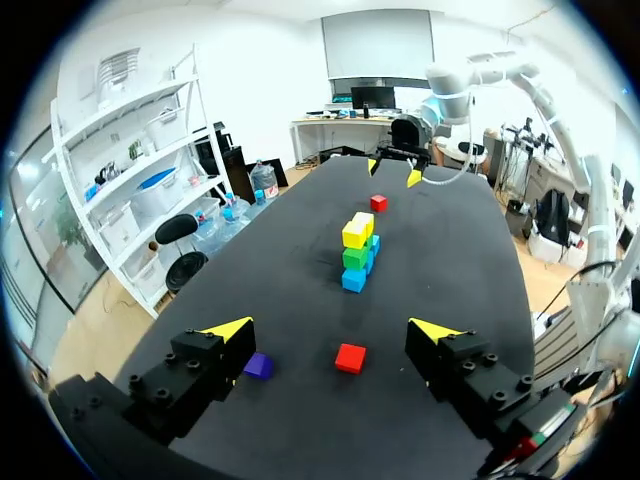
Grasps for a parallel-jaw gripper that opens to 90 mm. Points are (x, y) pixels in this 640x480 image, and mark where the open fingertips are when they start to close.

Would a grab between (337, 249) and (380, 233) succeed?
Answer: Yes

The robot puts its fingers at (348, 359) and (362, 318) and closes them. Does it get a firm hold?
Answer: No

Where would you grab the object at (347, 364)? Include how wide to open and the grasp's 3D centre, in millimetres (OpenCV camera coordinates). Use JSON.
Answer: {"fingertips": [[331, 356], [370, 365]], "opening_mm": 54, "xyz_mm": [28, 154, 246]}

